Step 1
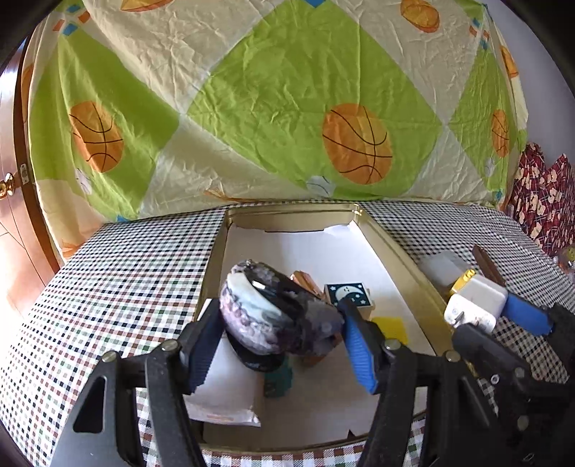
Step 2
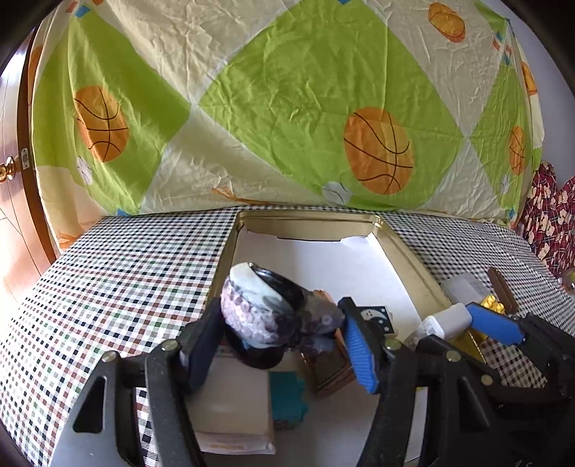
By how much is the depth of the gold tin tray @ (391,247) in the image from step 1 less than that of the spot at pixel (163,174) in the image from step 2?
106 millimeters

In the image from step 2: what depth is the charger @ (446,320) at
106 millimeters

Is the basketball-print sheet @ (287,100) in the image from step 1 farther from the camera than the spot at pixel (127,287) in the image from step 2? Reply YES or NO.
YES

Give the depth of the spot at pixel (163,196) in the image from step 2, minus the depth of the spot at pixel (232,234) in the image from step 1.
48 millimeters

